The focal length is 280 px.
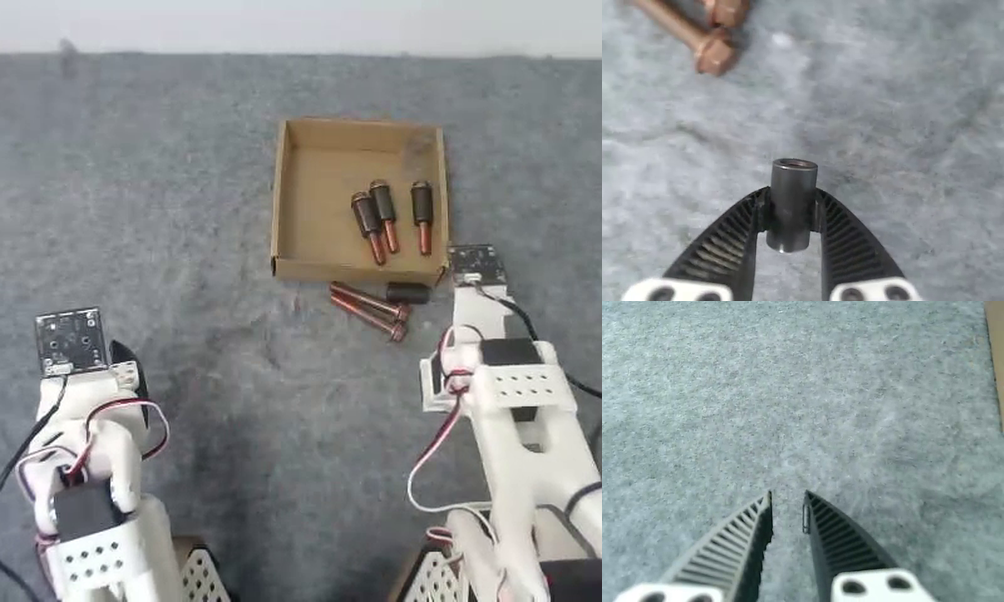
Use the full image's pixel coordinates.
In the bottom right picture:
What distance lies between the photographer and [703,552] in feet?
0.28

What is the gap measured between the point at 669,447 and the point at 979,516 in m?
0.20

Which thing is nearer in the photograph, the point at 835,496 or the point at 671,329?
the point at 835,496

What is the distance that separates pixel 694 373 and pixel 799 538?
0.15m

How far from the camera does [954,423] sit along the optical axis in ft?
0.59

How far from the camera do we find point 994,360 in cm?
19.6

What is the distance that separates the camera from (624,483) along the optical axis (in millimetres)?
188

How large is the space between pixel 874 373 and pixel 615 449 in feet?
0.62

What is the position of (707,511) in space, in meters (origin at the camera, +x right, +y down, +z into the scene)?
(-0.058, 0.036, 0.175)

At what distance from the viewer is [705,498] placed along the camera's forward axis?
0.585 ft

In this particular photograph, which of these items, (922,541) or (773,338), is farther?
(773,338)

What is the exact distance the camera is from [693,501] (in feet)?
0.58

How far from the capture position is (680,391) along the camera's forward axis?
0.21 m

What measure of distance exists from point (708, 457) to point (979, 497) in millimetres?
167

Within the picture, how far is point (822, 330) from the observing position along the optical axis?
222 mm

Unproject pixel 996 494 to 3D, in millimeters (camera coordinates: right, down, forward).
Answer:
(111, 23, 161)
